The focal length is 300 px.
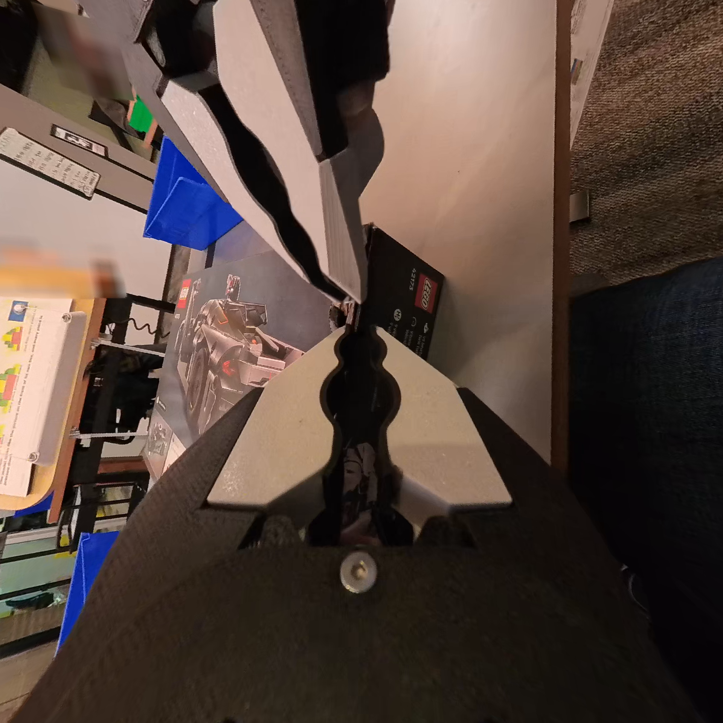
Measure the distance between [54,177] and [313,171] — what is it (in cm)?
203.1

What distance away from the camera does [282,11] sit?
0.234 feet

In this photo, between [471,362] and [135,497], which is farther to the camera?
[135,497]

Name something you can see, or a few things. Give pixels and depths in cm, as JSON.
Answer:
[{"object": "pale table", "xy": [469, 117], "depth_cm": 20.5}, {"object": "printed sheet", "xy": [31, 391], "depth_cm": 42.4}]

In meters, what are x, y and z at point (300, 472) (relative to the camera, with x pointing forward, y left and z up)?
(0.069, 0.014, -0.025)

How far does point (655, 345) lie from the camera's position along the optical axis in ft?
0.501

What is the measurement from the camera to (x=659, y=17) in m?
0.715

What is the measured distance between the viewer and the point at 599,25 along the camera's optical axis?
612 mm

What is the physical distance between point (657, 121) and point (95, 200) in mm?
5168

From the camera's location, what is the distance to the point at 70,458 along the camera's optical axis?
1.308 metres

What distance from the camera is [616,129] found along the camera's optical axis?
2.431ft

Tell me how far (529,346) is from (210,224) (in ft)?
1.779

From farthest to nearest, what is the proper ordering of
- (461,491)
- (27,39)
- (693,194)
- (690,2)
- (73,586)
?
(27,39), (690,2), (693,194), (73,586), (461,491)

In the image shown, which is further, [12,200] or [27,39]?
[27,39]

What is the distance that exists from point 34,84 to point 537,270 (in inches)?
253.58

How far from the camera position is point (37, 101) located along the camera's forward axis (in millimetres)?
3791

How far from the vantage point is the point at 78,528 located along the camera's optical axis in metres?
1.540

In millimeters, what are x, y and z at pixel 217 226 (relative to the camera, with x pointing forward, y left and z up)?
(521, 247, 232)
